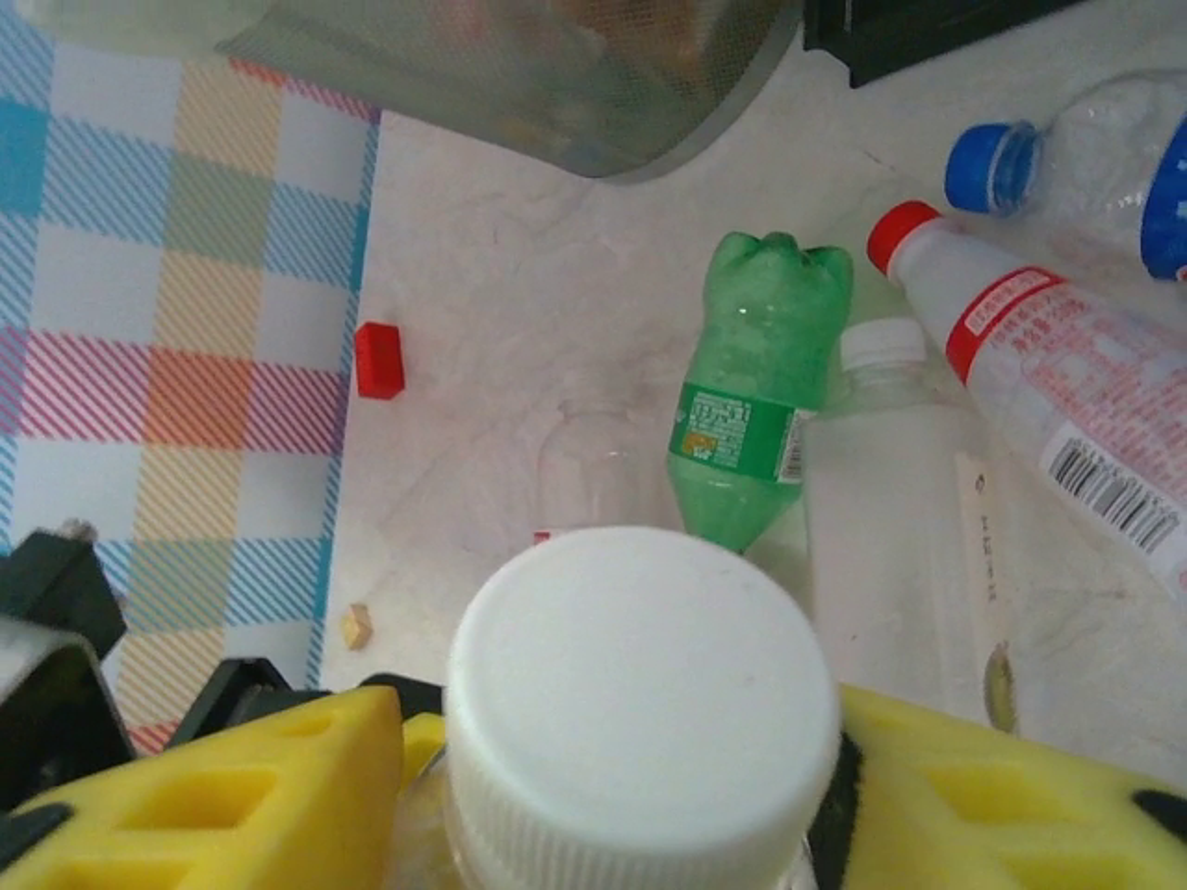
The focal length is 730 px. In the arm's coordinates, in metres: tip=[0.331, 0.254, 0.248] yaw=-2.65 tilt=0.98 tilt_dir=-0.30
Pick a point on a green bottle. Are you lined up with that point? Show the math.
Green bottle: pixel (752, 401)
Spot straight below the gripper: (1084, 622)
Offset right in the image ≈ -0.093 m
Offset up in the image ≈ 0.086 m
Image right, in the arm's axes = (cos(yaw), sin(yaw)) = (cos(-2.65), sin(-2.65)) = (-0.882, -0.472)
Image up, in the arm's axes = (-sin(yaw), cos(yaw)) = (0.472, -0.882)
Move = offset right × image right + offset up × image up = -0.093 × (-0.882, -0.472) + 0.086 × (0.472, -0.882) = (0.123, -0.032) m
New position = tip + move = (0.331, 0.254) + (0.123, -0.032) = (0.454, 0.222) m
Length of the move = √(0.123² + (-0.032)²) = 0.127 m
Lined up (within 0.02 m)? 0.127 ≥ 0.02, so no
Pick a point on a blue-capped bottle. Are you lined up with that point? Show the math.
Blue-capped bottle: pixel (1095, 160)
Spot straight below the gripper: (1084, 622)
Offset right in the image ≈ 0.031 m
Offset up in the image ≈ 0.138 m
Image right, in the arm's axes = (cos(yaw), sin(yaw)) = (cos(-2.65), sin(-2.65)) = (-0.882, -0.472)
Image up, in the arm's axes = (-sin(yaw), cos(yaw)) = (0.472, -0.882)
Move = offset right × image right + offset up × image up = 0.031 × (-0.882, -0.472) + 0.138 × (0.472, -0.882) = (0.038, -0.136) m
New position = tip + move = (0.331, 0.254) + (0.038, -0.136) = (0.369, 0.118) m
Length of the move = √(0.038² + (-0.136)²) = 0.141 m
Lined up (within 0.02 m)? 0.141 ≥ 0.02, so no
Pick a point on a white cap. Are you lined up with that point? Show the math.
White cap: pixel (642, 705)
Spot straight below the gripper: (1084, 622)
Offset right in the image ≈ 0.024 m (measured in the arm's xy plane; from this camera angle, the point appears left of the landing spot)
Offset up in the image ≈ 0.006 m (measured in the arm's xy plane; from this camera angle, the point appears below the landing spot)
Image right, in the arm's axes = (cos(yaw), sin(yaw)) = (cos(-2.65), sin(-2.65)) = (-0.882, -0.472)
Image up, in the arm's axes = (-sin(yaw), cos(yaw)) = (0.472, -0.882)
Move = offset right × image right + offset up × image up = 0.024 × (-0.882, -0.472) + 0.006 × (0.472, -0.882) = (-0.018, -0.017) m
New position = tip + move = (0.331, 0.254) + (-0.018, -0.017) = (0.313, 0.237) m
Length of the move = √((-0.018)² + (-0.017)²) = 0.025 m
Lined up (within 0.02 m)? 0.025 ≥ 0.02, so no
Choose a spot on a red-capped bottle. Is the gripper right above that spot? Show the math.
Red-capped bottle: pixel (1039, 371)
Spot straight below the gripper: (1084, 622)
Offset right in the image ≈ 0.009 m (measured in the arm's xy plane; from this camera angle, the point appears left of the landing spot)
Offset up in the image ≈ 0.077 m
Image right, in the arm's axes = (cos(yaw), sin(yaw)) = (cos(-2.65), sin(-2.65)) = (-0.882, -0.472)
Image up, in the arm's axes = (-sin(yaw), cos(yaw)) = (0.472, -0.882)
Move = offset right × image right + offset up × image up = 0.009 × (-0.882, -0.472) + 0.077 × (0.472, -0.882) = (0.028, -0.072) m
New position = tip + move = (0.331, 0.254) + (0.028, -0.072) = (0.359, 0.182) m
Length of the move = √(0.028² + (-0.072)²) = 0.077 m
Lined up (within 0.02 m)? 0.077 ≥ 0.02, so no
